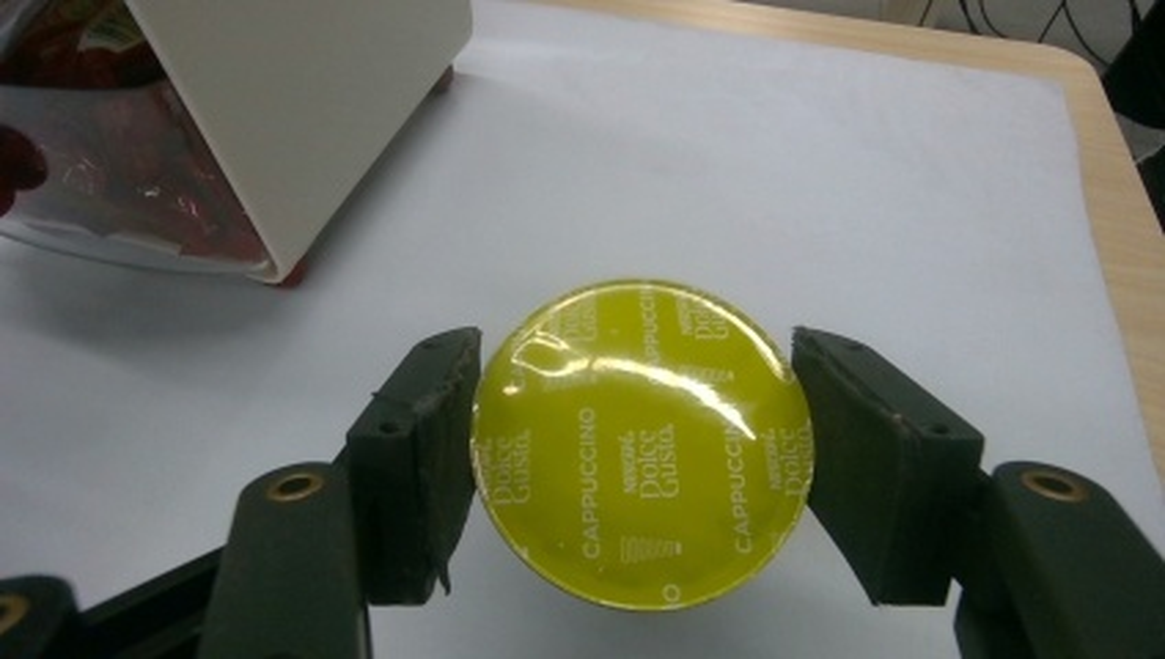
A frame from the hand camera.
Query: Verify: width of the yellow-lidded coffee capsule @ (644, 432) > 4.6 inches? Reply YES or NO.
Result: NO
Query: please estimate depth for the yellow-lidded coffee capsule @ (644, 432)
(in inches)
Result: 3.4 inches
